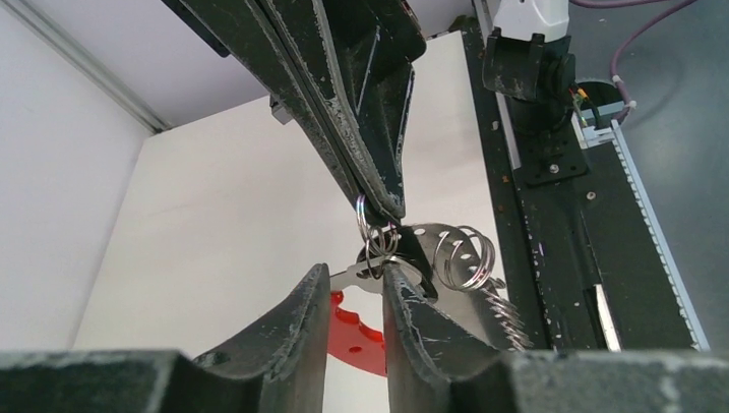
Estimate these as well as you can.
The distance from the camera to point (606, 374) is 0.033 metres.
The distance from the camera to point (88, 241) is 0.793 metres.
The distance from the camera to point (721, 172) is 0.457 metres.
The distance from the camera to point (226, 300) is 0.640 metres.
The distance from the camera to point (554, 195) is 0.515 metres.
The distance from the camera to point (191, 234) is 0.744 metres.
